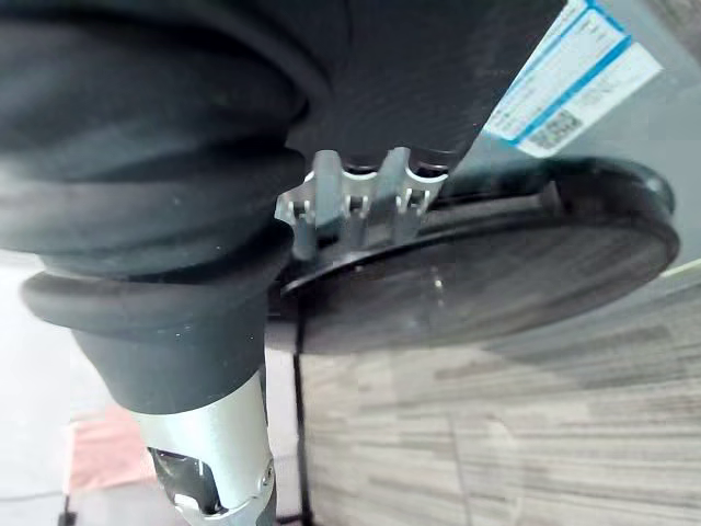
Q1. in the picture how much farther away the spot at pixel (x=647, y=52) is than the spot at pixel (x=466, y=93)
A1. Approximately 0.107 meters.

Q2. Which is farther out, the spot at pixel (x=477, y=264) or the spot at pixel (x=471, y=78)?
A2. The spot at pixel (x=477, y=264).

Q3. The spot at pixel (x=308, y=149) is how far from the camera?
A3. Approximately 0.080 meters.

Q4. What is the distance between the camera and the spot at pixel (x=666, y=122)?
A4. Approximately 0.220 meters.

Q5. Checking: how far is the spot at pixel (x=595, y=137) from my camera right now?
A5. Approximately 0.223 meters.

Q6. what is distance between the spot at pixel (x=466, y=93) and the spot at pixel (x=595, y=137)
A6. Approximately 0.216 meters.

